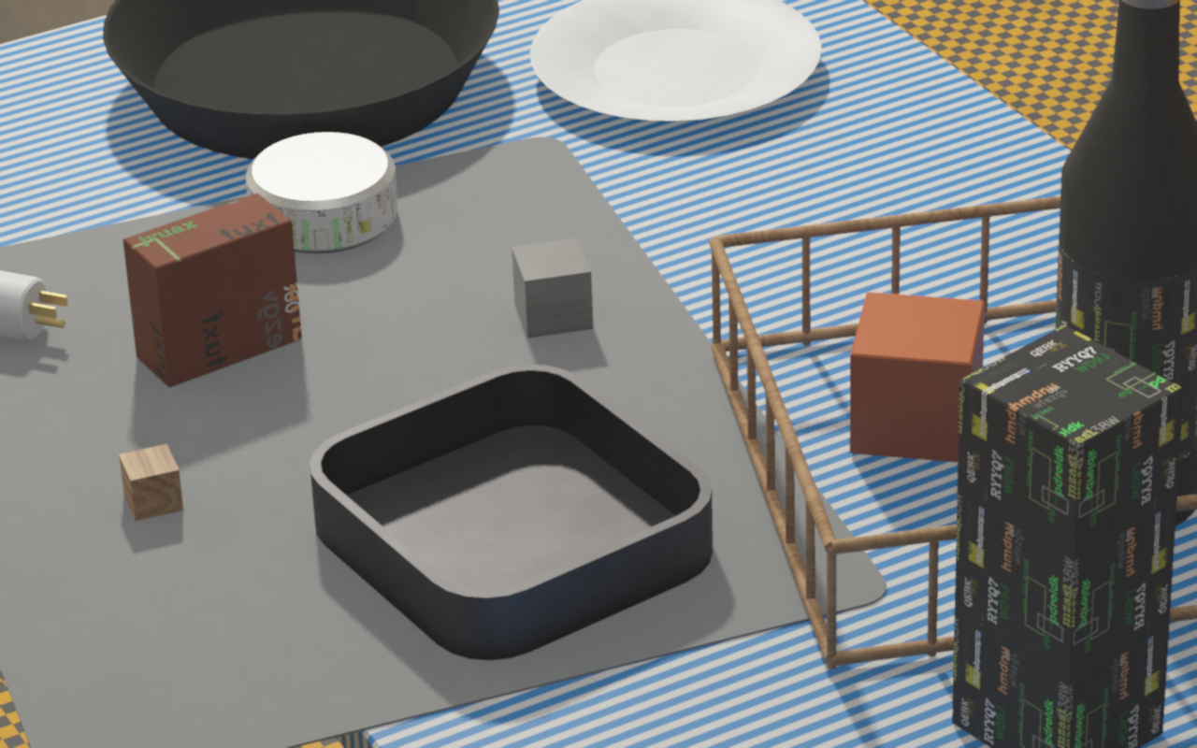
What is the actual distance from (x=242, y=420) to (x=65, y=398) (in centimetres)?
10.0

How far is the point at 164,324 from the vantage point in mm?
2043

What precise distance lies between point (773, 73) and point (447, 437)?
1.418 feet

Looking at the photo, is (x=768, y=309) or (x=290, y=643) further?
(x=768, y=309)

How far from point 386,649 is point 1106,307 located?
0.385 meters

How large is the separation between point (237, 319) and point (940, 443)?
387 mm

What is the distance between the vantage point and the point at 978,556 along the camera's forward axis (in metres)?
1.737

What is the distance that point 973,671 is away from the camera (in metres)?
1.774

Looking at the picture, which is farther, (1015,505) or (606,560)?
(606,560)

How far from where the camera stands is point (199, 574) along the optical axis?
192.1cm

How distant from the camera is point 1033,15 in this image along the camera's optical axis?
3768 millimetres

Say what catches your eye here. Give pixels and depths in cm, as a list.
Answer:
- can (327, 189): 216.8 cm
- tray (511, 510): 195.3 cm

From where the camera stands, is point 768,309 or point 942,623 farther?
point 768,309

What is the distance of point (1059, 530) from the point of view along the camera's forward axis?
168.4 cm

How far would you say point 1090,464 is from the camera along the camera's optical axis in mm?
1663

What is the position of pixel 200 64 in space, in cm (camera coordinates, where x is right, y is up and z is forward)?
(-24.5, 19.1, 236.6)

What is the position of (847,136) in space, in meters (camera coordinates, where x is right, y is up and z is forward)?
(0.147, 0.140, 2.273)

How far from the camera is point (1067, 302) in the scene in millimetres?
1874
